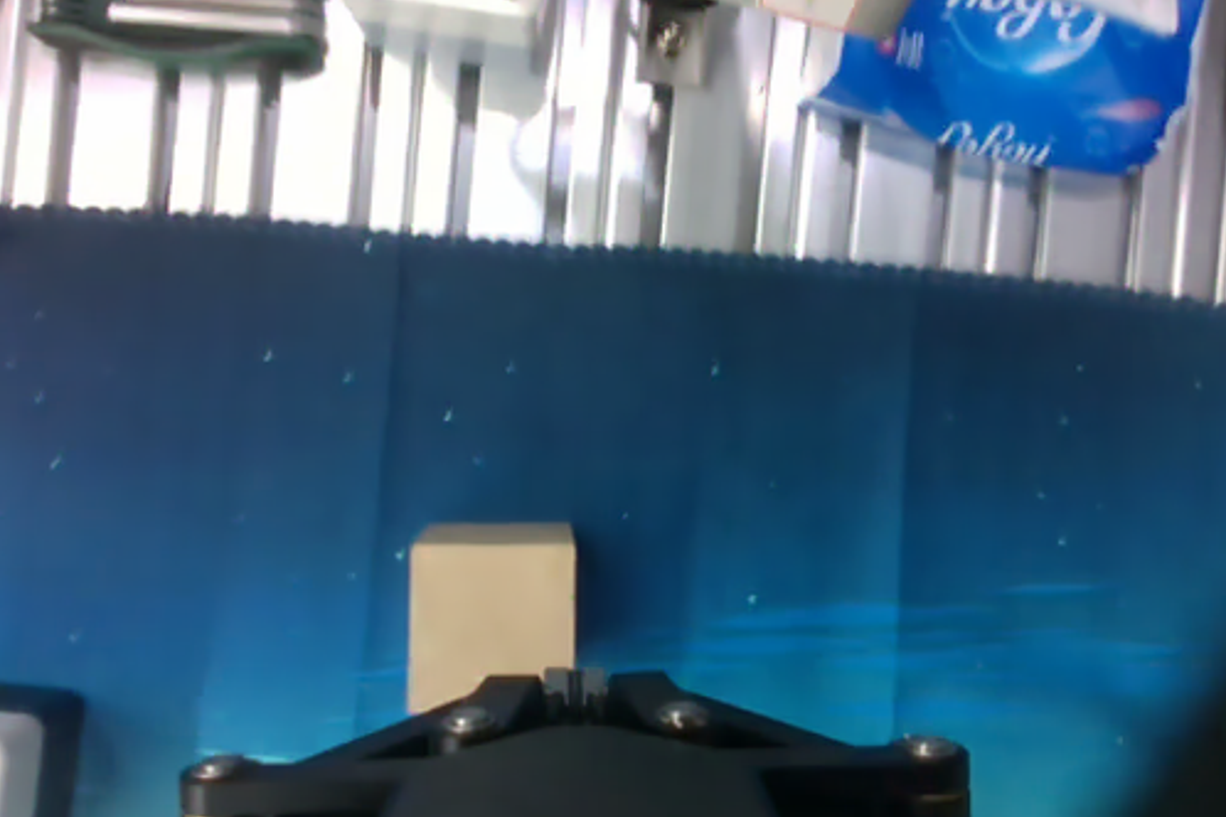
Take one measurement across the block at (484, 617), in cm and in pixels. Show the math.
Real size ≈ 5.9 cm
Endpoints: (409, 617), (574, 617)
Apparent size = 574 − 409 = 165 px
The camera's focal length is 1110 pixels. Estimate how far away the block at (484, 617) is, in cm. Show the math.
Distance from the camera = focal length × real size ÷ apparent size = 1110 × 5.9 ÷ 165 = 39.7 cm
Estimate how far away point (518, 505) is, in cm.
45.6
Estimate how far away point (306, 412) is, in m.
0.45
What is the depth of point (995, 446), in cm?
46.5
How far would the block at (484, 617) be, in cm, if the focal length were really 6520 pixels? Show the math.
Distance from the camera = focal length × real size ÷ apparent size = 6520 × 5.9 ÷ 165 = 233.1 cm
